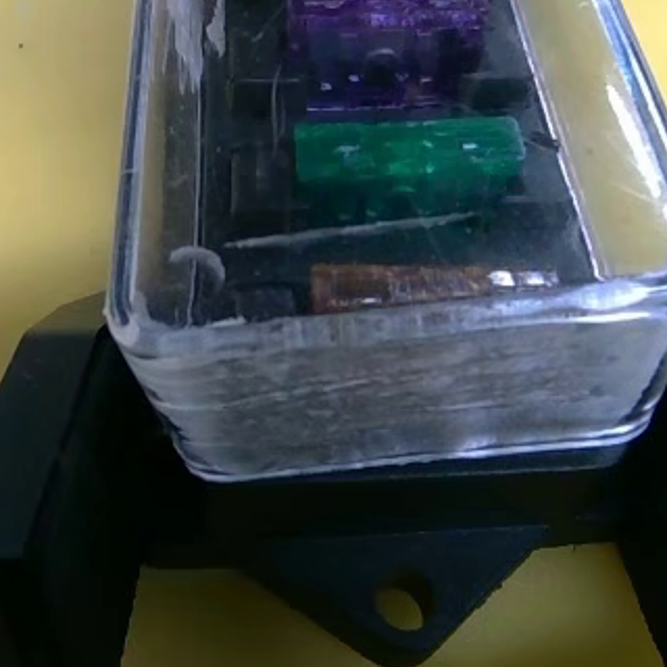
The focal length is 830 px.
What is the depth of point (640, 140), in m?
0.070
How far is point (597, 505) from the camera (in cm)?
7.6
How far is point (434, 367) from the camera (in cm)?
6.2
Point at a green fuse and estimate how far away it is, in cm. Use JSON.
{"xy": [361, 174], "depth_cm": 7.2}
